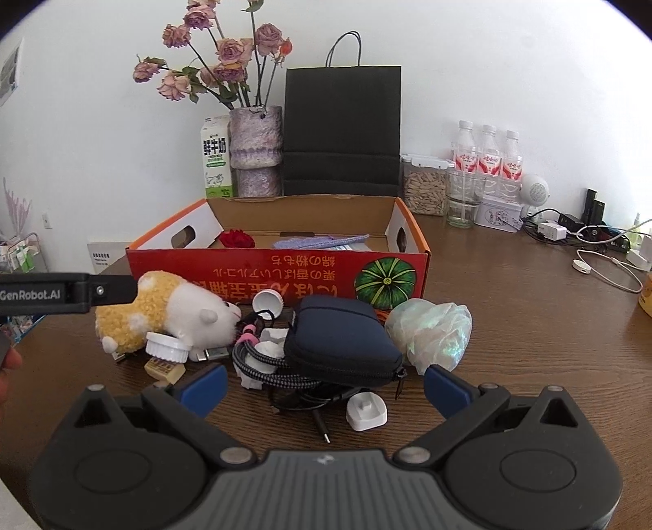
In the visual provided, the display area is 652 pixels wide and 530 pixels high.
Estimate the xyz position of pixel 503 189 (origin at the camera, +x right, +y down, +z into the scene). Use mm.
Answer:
(422, -250, 605)

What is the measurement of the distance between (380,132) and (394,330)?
48.6cm

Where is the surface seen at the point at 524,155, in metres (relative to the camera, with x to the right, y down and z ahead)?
(0.499, -0.349, 0.585)

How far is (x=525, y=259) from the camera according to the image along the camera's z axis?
446mm

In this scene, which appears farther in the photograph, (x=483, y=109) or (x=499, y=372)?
(x=483, y=109)

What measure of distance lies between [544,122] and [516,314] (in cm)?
60.3

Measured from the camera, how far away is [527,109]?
20.57 inches

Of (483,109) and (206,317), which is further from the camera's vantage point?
(483,109)

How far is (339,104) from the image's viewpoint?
0.548m

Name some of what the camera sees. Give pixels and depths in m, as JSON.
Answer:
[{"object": "box", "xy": [281, 273], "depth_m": 0.290}]

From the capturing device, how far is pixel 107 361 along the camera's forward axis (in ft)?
0.785

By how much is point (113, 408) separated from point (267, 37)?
0.640 meters

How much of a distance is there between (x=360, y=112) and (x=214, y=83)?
1.206ft

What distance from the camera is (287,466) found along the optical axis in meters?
0.052

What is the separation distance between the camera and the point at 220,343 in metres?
0.241

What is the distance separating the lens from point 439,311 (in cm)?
21.3

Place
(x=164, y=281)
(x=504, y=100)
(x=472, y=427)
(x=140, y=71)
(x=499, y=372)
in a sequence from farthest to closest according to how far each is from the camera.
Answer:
(x=504, y=100) → (x=140, y=71) → (x=164, y=281) → (x=499, y=372) → (x=472, y=427)

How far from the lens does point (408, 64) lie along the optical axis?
0.545m
